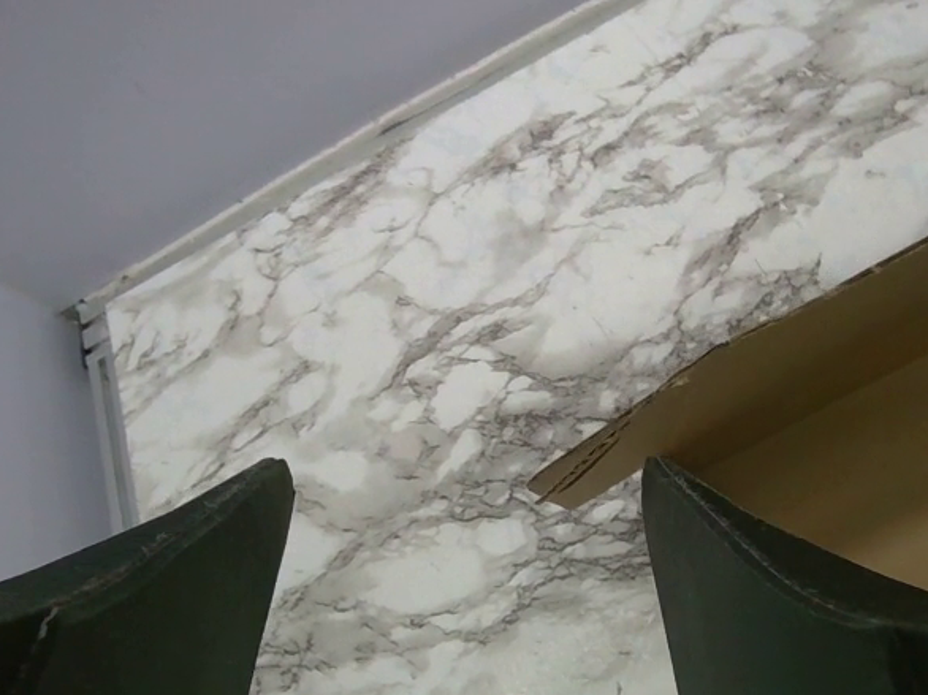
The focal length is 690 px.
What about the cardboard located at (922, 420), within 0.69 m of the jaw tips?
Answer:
yes
